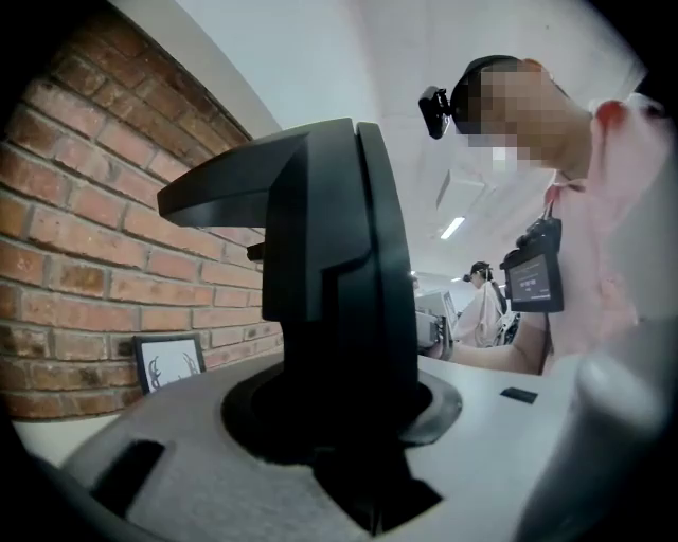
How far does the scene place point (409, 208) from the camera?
10.383ft

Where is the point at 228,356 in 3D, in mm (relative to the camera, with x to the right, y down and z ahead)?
(-334, 262, 385)

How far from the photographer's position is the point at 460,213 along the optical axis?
99.69 inches

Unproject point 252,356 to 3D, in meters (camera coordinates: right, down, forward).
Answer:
(-0.308, 0.309, 0.481)

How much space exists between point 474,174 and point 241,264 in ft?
9.86

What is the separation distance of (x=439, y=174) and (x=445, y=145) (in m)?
0.54

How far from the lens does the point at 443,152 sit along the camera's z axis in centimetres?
169.6

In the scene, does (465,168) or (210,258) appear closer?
(210,258)

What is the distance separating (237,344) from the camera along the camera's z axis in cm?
42.1

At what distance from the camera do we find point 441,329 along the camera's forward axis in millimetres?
165

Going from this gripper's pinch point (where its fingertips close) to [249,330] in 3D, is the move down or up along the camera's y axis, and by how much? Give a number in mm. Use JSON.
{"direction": "down", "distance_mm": 152}

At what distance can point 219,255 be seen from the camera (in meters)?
0.35

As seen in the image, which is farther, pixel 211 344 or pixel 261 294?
pixel 261 294

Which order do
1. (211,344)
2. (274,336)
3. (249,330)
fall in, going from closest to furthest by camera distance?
(211,344), (249,330), (274,336)

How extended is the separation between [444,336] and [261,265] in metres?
0.52

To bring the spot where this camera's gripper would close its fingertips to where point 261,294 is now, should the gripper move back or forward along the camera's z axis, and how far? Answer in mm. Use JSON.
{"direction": "forward", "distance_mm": 400}

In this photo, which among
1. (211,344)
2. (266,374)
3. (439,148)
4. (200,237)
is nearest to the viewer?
(266,374)

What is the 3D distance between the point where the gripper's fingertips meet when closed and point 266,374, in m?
0.06

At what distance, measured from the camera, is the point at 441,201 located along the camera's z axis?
2421mm

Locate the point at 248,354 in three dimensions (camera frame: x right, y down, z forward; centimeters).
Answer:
(-31.2, 29.1, 46.2)

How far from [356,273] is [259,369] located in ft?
0.23

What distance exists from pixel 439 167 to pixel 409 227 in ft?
6.51

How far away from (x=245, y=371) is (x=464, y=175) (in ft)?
9.62

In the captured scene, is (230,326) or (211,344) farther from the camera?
(230,326)

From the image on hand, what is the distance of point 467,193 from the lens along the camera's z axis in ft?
6.47

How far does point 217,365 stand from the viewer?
34.6 centimetres

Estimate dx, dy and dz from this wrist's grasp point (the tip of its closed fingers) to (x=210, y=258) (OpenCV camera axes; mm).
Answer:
(-323, -78, 216)
